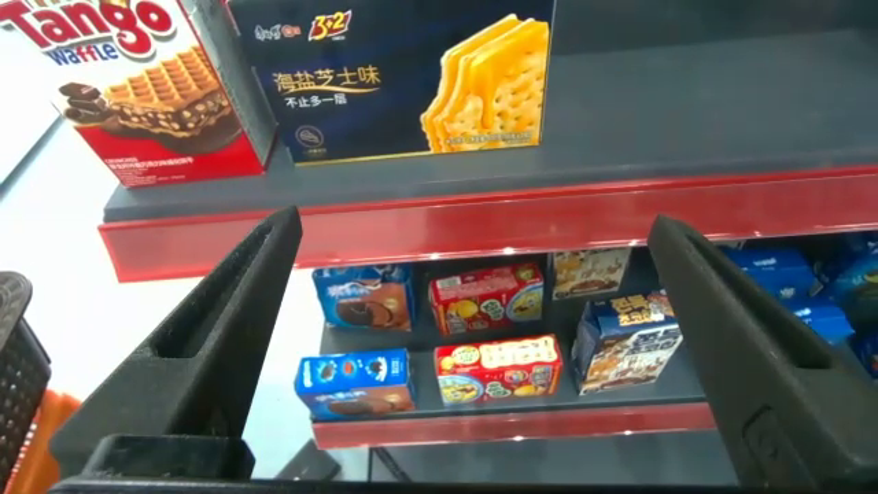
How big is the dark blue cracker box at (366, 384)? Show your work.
Actual size: about 13.2 cm
Edges: (295, 390), (409, 381)
Size in pixels = sqrt((409 - 295)^2 + (390 - 381)^2) = 114 px
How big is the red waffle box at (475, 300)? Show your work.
Actual size: about 14.0 cm
Edges: (432, 307), (542, 291)
Size in pixels = sqrt((542 - 432)^2 + (307 - 291)^2) = 111 px
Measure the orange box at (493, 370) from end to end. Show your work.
Actual size: about 14.0 cm
Edges: (438, 376), (562, 363)
Size in pixels = sqrt((562 - 438)^2 + (376 - 363)^2) = 125 px
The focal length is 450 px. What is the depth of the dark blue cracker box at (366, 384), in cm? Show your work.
Distance from the camera = focal length * actual size / size in pixels = 450 * 13.2 / 114 = 52.1 cm
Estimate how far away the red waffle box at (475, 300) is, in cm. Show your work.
Distance from the camera = focal length * actual size / size in pixels = 450 * 14.0 / 111 = 56.8 cm
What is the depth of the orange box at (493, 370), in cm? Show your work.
Distance from the camera = focal length * actual size / size in pixels = 450 * 14.0 / 125 = 50.4 cm
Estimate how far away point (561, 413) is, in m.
0.537
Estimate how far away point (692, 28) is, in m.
0.356
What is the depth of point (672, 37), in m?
0.353
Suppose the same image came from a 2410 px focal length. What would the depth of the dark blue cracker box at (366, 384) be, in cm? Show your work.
Distance from the camera = focal length * actual size / size in pixels = 2410 * 13.2 / 114 = 279.1 cm
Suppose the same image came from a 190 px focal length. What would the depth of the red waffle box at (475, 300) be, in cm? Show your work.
Distance from the camera = focal length * actual size / size in pixels = 190 * 14.0 / 111 = 24.0 cm
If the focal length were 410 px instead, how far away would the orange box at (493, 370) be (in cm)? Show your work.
Distance from the camera = focal length * actual size / size in pixels = 410 * 14.0 / 125 = 45.9 cm
